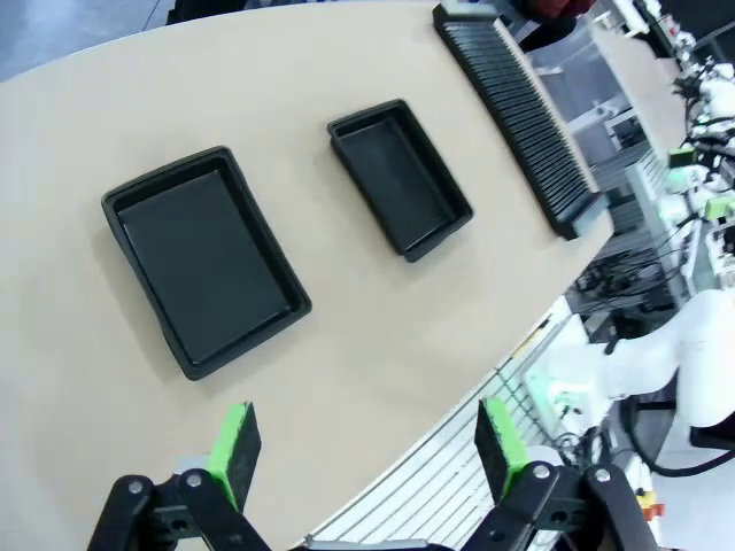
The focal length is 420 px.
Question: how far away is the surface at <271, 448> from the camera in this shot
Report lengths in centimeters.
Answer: 37.9 cm

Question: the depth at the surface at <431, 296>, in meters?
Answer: 0.517 m

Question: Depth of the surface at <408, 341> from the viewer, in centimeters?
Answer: 48.5 cm

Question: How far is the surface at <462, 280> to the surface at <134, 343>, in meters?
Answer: 0.406 m

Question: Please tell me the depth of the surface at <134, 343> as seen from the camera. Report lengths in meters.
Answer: 0.334 m

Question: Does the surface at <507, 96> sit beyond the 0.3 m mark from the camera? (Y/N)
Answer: Y

